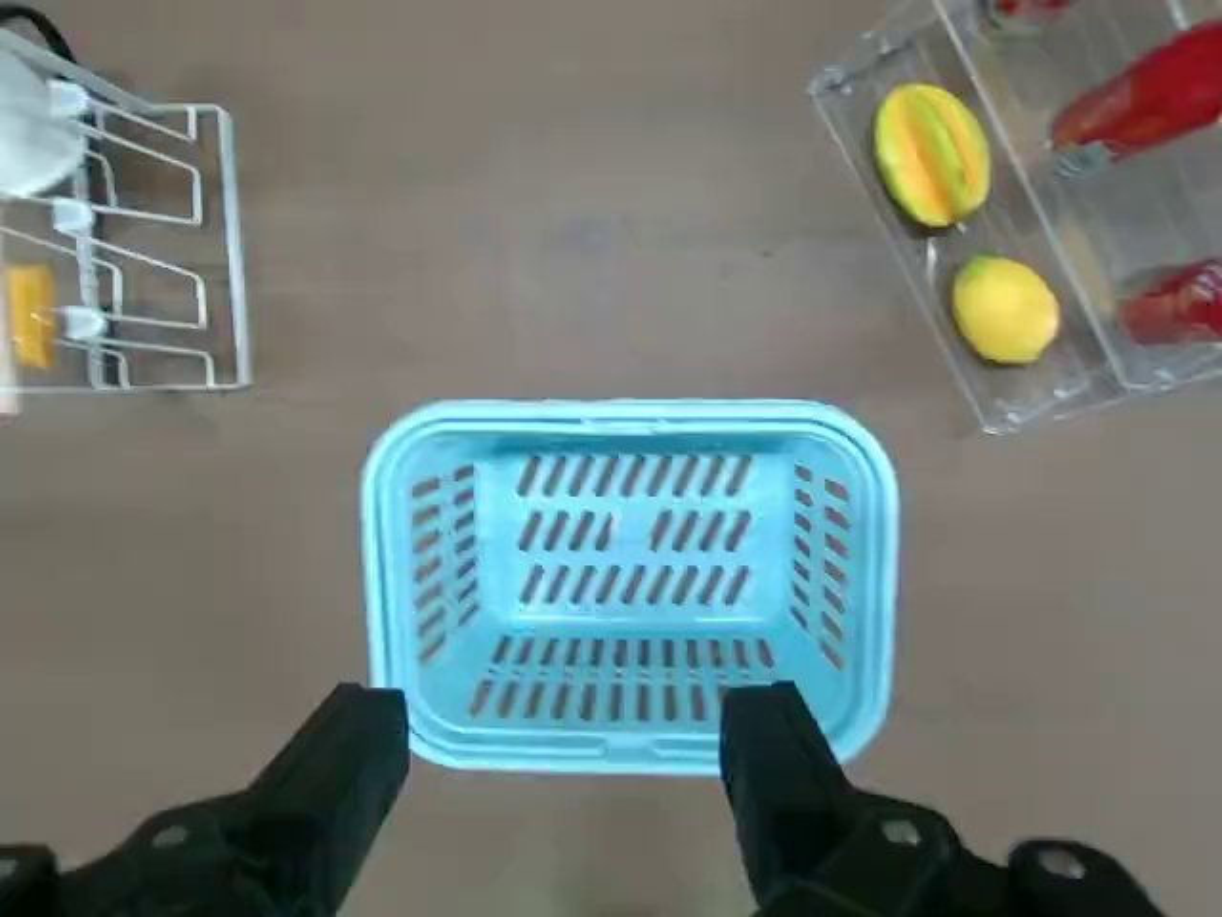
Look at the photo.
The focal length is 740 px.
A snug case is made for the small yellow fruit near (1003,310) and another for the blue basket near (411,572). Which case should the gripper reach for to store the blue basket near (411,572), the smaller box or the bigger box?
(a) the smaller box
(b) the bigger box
(b) the bigger box
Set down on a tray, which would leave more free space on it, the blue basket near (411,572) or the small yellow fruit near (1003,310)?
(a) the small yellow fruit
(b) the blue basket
(a) the small yellow fruit
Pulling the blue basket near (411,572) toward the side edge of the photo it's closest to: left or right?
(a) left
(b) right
(a) left
